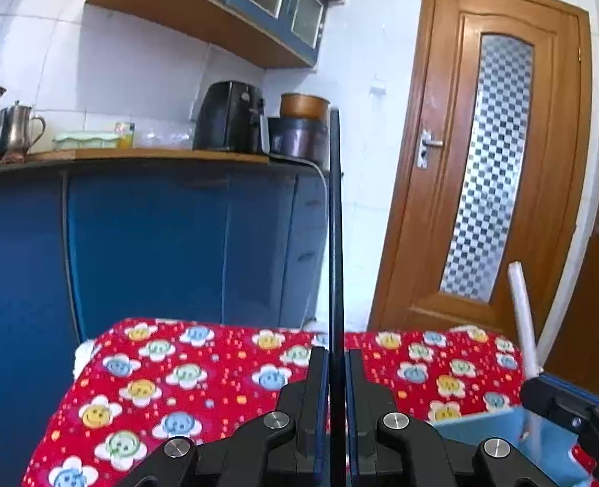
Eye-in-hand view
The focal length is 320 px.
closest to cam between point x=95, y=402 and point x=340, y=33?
Point x=95, y=402
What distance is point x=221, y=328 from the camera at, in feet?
Approx. 1.3 ft
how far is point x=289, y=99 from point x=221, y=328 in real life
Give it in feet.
Approx. 4.0 ft
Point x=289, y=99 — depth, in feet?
Approx. 4.4 ft
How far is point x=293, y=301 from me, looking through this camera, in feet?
Approx. 4.6 ft
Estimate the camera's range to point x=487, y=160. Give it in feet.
Approx. 4.0 ft
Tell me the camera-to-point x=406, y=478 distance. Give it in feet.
Approx. 0.2 ft
